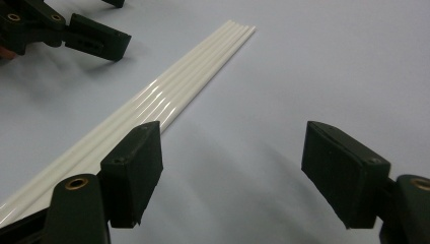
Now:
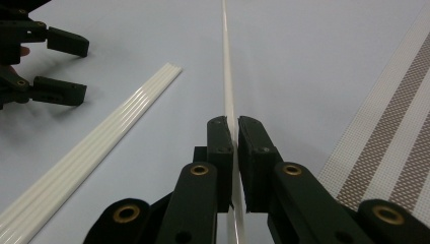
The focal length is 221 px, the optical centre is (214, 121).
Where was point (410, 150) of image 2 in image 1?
out of view
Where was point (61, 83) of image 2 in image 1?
[103, 28]
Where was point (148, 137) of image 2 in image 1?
[215, 105]
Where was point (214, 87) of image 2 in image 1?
[294, 53]
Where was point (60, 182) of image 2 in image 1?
[101, 151]
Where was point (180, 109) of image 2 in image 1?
[253, 75]
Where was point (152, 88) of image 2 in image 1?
[213, 48]
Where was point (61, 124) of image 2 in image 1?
[96, 81]
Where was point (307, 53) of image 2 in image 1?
[410, 22]
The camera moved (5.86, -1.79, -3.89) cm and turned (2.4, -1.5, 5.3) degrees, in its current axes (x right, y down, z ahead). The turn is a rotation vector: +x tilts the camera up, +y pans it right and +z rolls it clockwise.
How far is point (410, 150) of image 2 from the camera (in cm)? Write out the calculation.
In image 1: out of view, so can't triangulate
Estimated depth ≈ 14.0 cm
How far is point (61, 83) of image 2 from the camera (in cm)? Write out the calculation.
In image 1: (103, 28)
Lens distortion: small
With the camera's turn undone = (103, 28) rotated by (-2.4, 1.5, -5.3) degrees = (104, 50)
Disparity in x = 104 - 61 = 43 px
Pixels from centre = 104 - 214 = -110 px
Depth = (focal length · move right - pixels from centre · move ahead) / disparity = (221 · 5.86 - (-110) · (-3.89)) / 43 = (1295.06 - 427.9) / 43 = 867.16 / 43 = 20.2 cm
